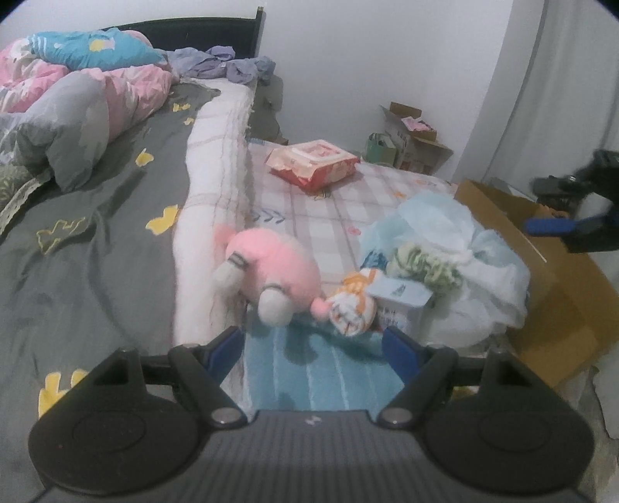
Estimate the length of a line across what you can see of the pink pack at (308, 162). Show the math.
Real size ~ 13.5 cm
Edge pixels: (278, 147), (341, 179)
Size in the image = sqrt((341 - 278)**2 + (179 - 147)**2) = 71 px
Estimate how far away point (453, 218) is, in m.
0.338
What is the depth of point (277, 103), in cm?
172.3
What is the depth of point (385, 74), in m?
1.625
